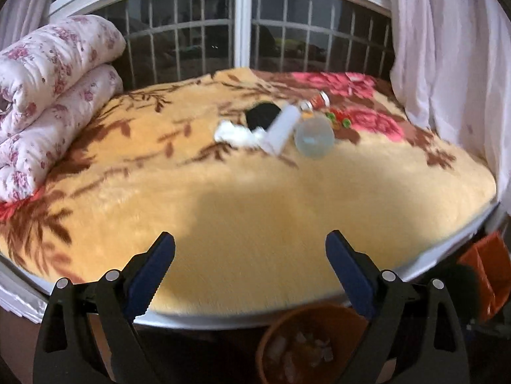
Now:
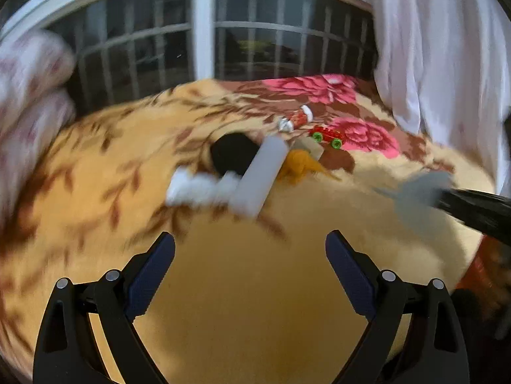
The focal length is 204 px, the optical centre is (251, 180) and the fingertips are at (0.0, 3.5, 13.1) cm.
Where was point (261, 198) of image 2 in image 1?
[281, 143]
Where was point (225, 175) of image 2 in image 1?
[256, 129]
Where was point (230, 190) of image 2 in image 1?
[260, 137]
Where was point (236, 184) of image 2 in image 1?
[264, 134]
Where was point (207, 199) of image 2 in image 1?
[244, 142]
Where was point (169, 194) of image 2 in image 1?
[216, 134]
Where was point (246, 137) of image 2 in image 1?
[273, 105]
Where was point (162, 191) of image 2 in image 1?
[209, 136]
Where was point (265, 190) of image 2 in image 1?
[285, 139]
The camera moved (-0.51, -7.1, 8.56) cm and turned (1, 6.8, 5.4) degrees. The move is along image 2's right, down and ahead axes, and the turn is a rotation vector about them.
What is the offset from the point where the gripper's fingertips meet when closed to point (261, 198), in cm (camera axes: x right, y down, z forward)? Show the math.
In image 1: (281, 143)
Lens distortion: small
Without the rotation = (281, 143) rotated by (-1, -6.8, -5.4) degrees = (253, 145)
Shift in y = 145 - 198 = -53 px
Pixels from centre = 145 - 180 = -35 px
Depth = (focal length * move down - pixels from centre * move ahead) / shift = (204 * (-7.1) - (-35) * 8.56) / (-53) = (-1448.4 - (-299.6)) / (-53) = -1148.8 / (-53) = 21.7 cm
Right of the camera = (x - centre x) * depth / focal length = (261 - 251) * 21.7 / 204 = 1.1 cm
Down from the camera = (y - centre y) * depth / focal length = (198 - 180) * 21.7 / 204 = 1.9 cm
Offset = (right, down, depth) - fingertips = (1.1, 1.9, 21.7) - (0.0, 3.5, 13.1) = (1.1, -1.6, 8.6) cm
Would closing now pinch that exact spot? no
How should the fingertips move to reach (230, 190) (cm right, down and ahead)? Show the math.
In image 1: (260, 137)
Lens distortion: small
Without the rotation = (260, 137) rotated by (-1, -6.8, -5.4) degrees = (232, 141)
Shift in y = 141 - 190 = -49 px
Pixels from centre = 141 - 180 = -39 px
Depth = (focal length * move down - pixels from centre * move ahead) / shift = (204 * (-7.1) - (-39) * 8.56) / (-49) = (-1448.4 - (-333.84)) / (-49) = -1114.56 / (-49) = 22.7 cm
Right of the camera = (x - centre x) * depth / focal length = (230 - 251) * 22.7 / 204 = -2.3 cm
Down from the camera = (y - centre y) * depth / focal length = (190 - 180) * 22.7 / 204 = 1.1 cm
Offset = (right, down, depth) - fingertips = (-2.3, 1.1, 22.7) - (0.0, 3.5, 13.1) = (-2.3, -2.4, 9.6) cm
Would closing now pinch that exact spot? no
